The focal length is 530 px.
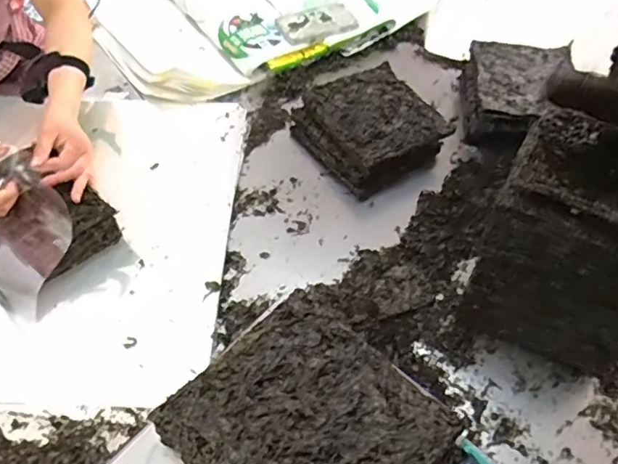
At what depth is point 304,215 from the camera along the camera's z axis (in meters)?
0.862

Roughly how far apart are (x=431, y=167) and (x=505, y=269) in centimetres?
38.1

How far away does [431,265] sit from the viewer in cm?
78.6

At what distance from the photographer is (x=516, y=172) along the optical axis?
556 millimetres

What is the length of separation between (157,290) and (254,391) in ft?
1.169

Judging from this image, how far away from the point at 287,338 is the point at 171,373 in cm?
26.7

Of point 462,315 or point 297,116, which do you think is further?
point 297,116

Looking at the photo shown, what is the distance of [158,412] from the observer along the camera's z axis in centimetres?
44.7

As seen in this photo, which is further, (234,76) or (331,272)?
(234,76)

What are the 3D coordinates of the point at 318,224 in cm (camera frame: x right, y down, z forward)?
(1.5, -1.3, 85.4)

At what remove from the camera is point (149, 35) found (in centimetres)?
114.3

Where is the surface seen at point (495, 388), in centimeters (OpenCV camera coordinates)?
(24.8, 20.8, 69.7)

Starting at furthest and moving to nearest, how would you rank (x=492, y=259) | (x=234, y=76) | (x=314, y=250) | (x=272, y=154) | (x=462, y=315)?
1. (x=234, y=76)
2. (x=272, y=154)
3. (x=314, y=250)
4. (x=462, y=315)
5. (x=492, y=259)

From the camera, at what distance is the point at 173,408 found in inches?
17.64

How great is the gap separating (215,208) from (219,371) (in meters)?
0.414

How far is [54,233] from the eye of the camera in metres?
0.733

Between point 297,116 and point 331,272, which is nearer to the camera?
point 331,272

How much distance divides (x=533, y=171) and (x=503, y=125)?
15.02 inches

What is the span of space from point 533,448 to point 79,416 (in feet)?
1.870

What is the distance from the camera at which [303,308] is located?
0.510 meters

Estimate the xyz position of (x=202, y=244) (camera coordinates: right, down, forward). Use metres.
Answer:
(-0.161, 0.019, 0.807)

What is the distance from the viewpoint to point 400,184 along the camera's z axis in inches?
35.53

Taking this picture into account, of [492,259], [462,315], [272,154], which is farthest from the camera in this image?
[272,154]
